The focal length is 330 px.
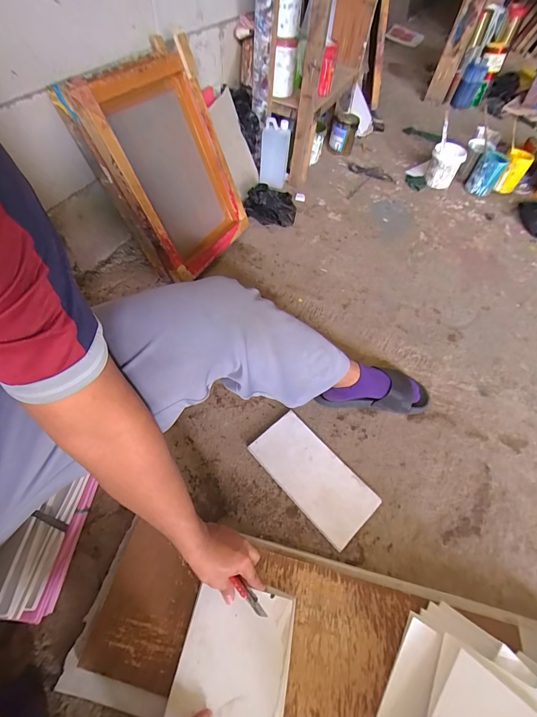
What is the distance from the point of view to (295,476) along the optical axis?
67.9 cm

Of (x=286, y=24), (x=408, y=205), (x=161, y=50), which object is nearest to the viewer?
(x=161, y=50)

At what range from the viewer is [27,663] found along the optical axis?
507 millimetres

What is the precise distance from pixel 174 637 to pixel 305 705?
224 millimetres

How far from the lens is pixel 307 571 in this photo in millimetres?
584

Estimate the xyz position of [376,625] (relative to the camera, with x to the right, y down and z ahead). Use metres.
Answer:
(0.183, 0.452, 0.544)

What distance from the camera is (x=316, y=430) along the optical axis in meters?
0.762

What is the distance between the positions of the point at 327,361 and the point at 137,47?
86.8cm

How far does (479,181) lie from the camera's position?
1.266 metres

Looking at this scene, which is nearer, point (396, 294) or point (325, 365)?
point (325, 365)

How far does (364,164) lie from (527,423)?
47.30 inches

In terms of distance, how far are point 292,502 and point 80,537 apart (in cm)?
40.7

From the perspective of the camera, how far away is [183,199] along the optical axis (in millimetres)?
989

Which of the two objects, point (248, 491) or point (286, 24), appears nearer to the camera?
point (248, 491)

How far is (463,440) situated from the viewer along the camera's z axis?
0.766 m

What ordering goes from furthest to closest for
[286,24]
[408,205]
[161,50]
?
[408,205] > [286,24] > [161,50]

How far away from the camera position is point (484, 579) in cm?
60.4

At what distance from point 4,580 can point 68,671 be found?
173mm

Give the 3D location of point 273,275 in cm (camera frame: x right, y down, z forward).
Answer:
(1.7, -25.7, 102.8)

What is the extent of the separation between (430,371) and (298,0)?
44.63 inches

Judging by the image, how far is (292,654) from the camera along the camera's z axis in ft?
1.707

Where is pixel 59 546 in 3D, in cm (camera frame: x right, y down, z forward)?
(-35.2, 31.8, 55.0)

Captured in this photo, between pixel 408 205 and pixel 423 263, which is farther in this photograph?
pixel 408 205
